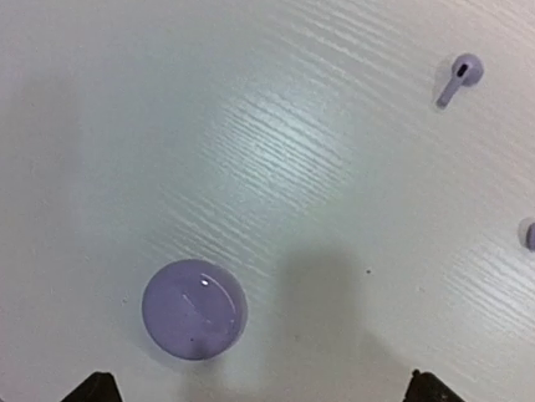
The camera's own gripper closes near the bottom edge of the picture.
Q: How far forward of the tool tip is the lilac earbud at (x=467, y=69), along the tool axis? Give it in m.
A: 0.137
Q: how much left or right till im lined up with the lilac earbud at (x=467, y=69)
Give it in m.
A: right: 0.104
